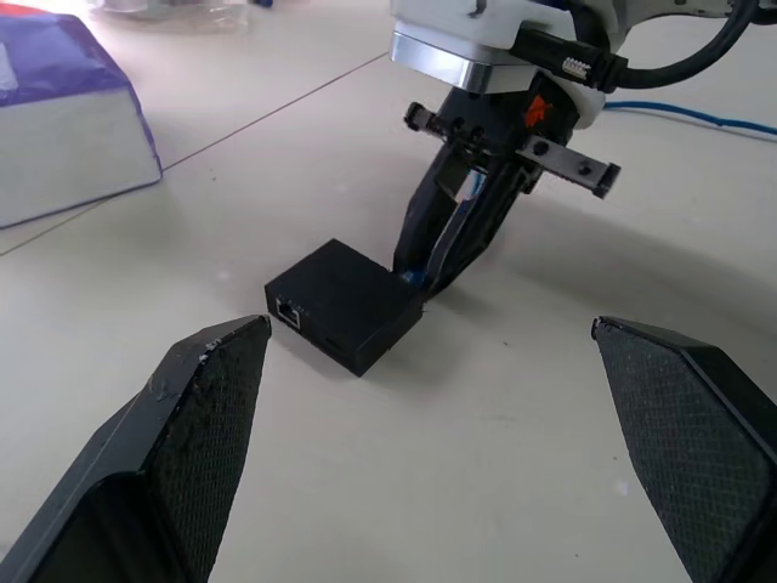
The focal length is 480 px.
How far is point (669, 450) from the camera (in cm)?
7.6
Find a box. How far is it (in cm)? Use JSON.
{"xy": [346, 305], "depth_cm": 20.1}
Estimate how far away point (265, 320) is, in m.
0.103
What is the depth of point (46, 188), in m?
0.257
